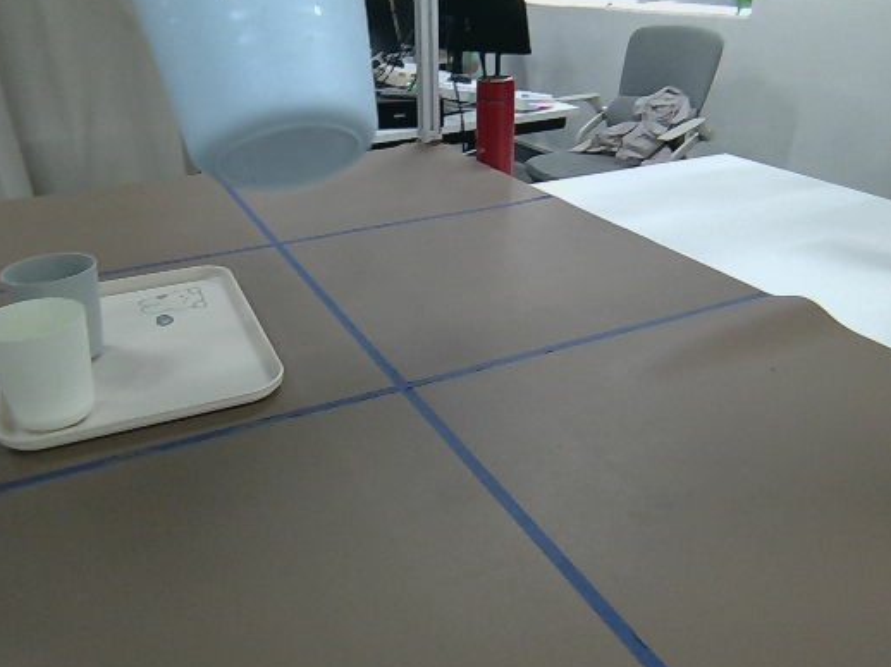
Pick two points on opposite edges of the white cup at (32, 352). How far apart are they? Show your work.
True size ≈ 10.4 cm
Edge pixels: (26, 301), (41, 429)
Size in pixels = sqrt((41 - 26)^2 + (429 - 301)^2) = 129 px
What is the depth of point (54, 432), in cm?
62.7
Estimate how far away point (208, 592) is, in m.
0.466
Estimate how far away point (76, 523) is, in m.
0.530
